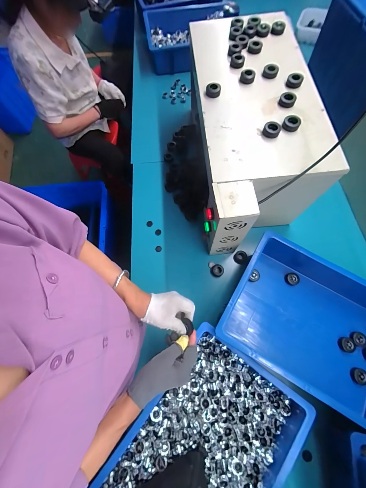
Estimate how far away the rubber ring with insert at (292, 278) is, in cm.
62.2
